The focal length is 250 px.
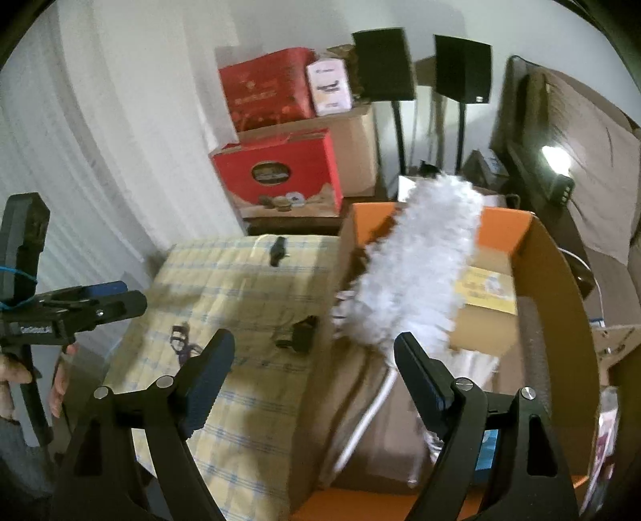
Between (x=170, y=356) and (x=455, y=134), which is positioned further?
(x=455, y=134)

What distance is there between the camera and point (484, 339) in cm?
16.7

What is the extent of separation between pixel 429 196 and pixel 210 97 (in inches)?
25.28

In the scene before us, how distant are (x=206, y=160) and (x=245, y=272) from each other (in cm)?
33.2

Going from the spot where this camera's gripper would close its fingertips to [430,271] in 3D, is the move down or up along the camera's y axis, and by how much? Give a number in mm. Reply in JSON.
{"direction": "up", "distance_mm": 32}

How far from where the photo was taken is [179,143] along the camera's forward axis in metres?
0.43

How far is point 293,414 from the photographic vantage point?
0.721 ft

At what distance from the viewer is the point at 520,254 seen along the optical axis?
243 millimetres

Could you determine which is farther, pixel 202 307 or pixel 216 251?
pixel 216 251

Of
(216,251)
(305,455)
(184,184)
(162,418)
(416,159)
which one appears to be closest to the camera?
(162,418)

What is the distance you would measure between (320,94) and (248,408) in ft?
2.27

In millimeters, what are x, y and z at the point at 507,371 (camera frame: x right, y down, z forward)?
(209, 115, 187)

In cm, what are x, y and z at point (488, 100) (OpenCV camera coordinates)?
(55.6, -52.9, 50.5)

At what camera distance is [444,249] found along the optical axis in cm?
19.1

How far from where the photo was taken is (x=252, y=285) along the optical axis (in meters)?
0.34

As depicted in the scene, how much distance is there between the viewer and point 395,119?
0.65 metres

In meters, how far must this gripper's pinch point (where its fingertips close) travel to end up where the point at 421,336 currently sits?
0.09

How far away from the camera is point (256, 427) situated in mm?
214

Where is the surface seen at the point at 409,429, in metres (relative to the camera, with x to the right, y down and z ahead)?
(0.090, 0.155, 0.184)

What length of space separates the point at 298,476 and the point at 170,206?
53.2 cm

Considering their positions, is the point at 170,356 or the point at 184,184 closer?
the point at 170,356

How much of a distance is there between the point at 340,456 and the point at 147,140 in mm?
575

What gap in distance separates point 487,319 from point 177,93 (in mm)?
649

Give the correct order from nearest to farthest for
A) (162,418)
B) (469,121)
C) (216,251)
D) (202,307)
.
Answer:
(162,418)
(202,307)
(216,251)
(469,121)

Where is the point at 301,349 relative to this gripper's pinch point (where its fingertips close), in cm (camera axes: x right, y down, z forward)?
(-1.6, 5.5, 13.1)

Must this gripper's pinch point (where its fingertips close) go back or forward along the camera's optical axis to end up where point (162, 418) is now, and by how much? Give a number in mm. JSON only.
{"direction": "back", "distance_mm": 78}

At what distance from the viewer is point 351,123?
21.51 inches
